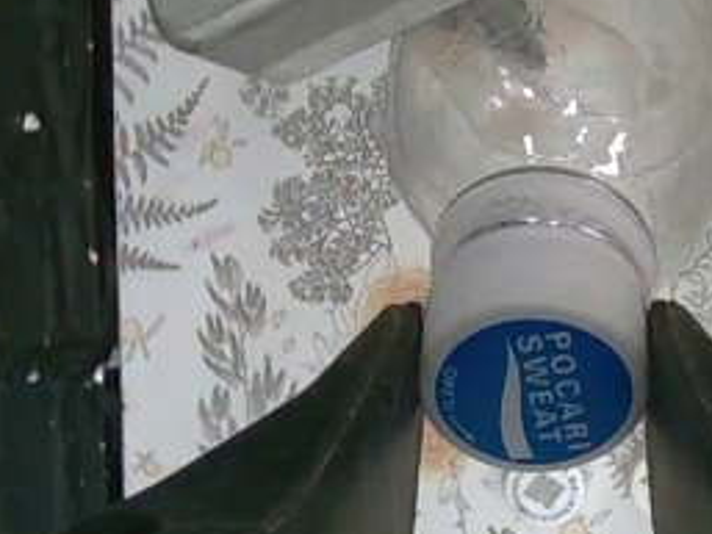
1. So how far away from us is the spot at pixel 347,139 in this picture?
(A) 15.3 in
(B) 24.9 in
A
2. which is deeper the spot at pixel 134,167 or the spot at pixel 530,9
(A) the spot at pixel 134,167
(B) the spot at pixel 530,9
A
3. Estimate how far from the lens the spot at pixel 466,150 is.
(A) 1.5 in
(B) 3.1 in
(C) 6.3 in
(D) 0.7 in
C
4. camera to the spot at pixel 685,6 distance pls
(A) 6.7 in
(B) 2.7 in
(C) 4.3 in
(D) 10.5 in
A
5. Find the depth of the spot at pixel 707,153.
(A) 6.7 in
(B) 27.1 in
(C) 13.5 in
A
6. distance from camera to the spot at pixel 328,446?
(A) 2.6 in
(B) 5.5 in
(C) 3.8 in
C
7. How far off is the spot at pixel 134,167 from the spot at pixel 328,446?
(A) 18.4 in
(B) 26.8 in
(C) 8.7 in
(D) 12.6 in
D
